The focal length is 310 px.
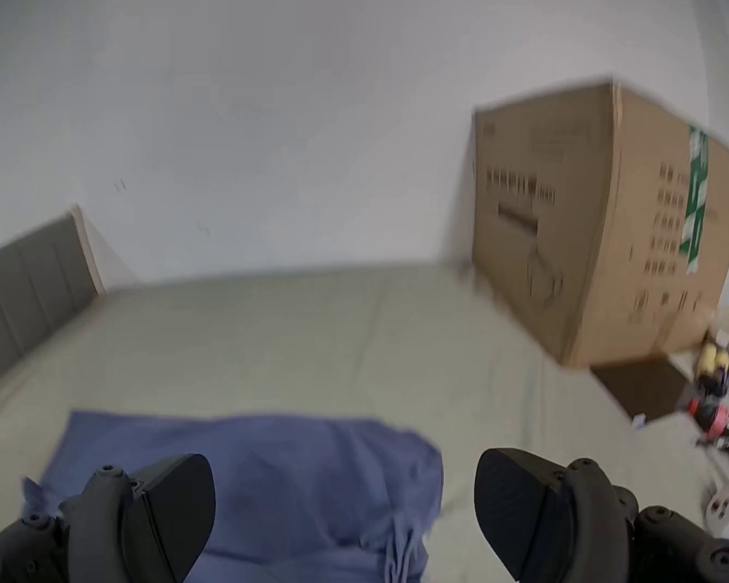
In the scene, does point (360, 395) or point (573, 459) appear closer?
point (573, 459)

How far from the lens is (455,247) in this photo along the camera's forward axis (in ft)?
3.390

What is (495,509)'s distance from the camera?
81mm

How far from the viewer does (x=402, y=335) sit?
0.623 meters

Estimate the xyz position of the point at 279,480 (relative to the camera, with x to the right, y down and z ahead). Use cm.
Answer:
(-10.1, 22.7, 31.7)

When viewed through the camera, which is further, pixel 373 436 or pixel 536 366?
pixel 536 366

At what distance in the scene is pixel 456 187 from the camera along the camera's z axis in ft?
3.117

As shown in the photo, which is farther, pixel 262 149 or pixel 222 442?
pixel 262 149

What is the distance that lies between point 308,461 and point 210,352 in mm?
364

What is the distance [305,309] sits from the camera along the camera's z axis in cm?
74.3

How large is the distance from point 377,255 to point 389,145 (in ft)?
1.185

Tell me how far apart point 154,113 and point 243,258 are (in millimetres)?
628

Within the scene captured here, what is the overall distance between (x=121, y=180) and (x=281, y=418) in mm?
1092

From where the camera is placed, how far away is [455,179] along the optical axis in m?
0.939

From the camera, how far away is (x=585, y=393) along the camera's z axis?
0.430 meters

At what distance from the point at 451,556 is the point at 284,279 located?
0.846 meters

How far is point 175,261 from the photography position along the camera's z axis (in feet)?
3.319

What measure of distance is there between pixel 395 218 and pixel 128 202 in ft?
3.242

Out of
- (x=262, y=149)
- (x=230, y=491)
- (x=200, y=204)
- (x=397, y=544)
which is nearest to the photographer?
(x=397, y=544)

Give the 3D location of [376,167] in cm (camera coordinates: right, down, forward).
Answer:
(3.9, -38.8, 91.8)

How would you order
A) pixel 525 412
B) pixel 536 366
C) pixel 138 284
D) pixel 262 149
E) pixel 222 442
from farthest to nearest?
pixel 138 284
pixel 262 149
pixel 536 366
pixel 525 412
pixel 222 442

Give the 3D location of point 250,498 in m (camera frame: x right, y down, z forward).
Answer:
(-0.135, 0.247, 0.296)

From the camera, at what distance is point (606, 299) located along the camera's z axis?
43.2 centimetres
